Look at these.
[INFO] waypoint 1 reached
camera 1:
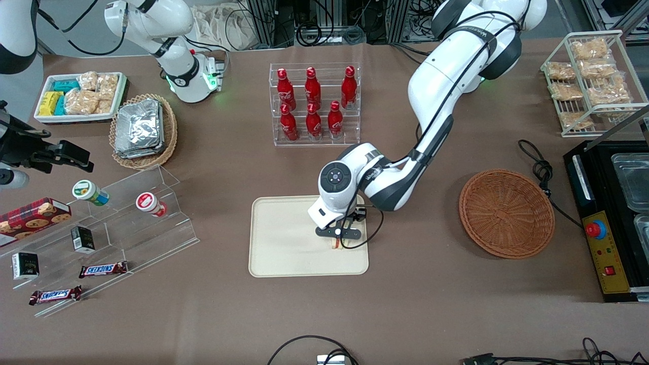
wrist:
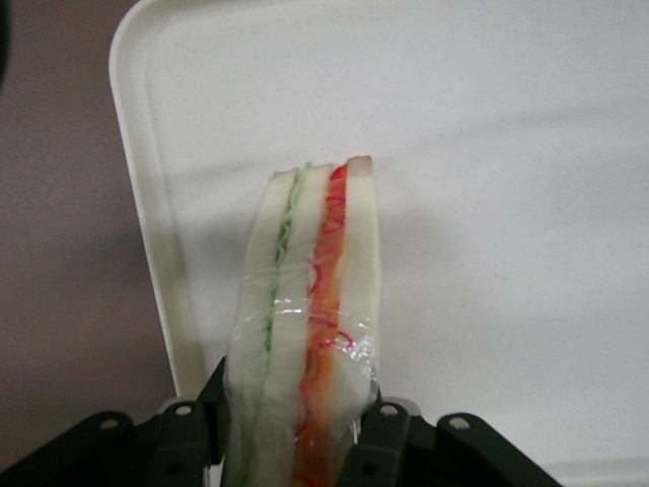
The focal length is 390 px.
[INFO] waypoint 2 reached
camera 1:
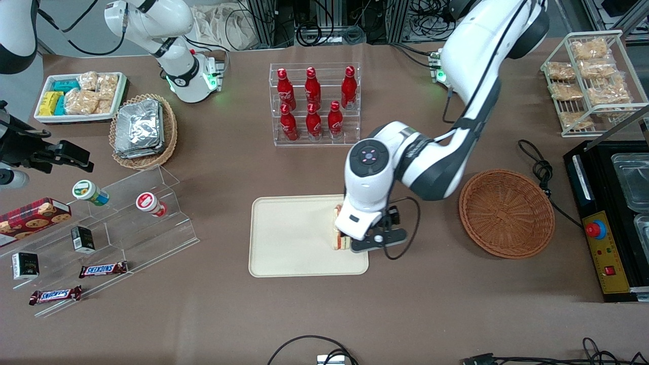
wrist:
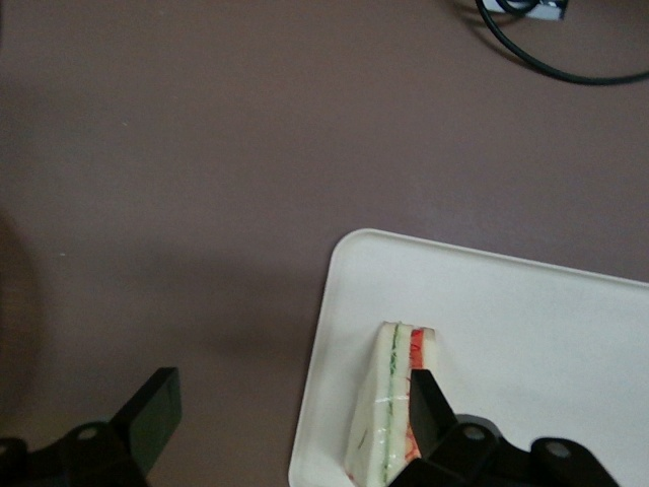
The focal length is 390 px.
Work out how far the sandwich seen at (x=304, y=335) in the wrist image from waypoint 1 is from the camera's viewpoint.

12.1 cm.

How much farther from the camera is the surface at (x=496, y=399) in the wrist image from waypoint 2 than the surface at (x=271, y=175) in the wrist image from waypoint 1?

17.5 cm.

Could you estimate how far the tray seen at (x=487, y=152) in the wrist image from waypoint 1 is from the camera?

17.8 cm.

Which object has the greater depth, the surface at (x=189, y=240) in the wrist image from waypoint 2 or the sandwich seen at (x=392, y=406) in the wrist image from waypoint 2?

The surface at (x=189, y=240) in the wrist image from waypoint 2.

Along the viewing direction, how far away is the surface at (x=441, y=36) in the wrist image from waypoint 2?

36.7 cm.

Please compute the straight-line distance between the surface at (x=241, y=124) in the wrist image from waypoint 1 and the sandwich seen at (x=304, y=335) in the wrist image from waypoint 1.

11.1 cm.

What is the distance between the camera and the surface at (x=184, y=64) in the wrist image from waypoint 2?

37.9 cm.

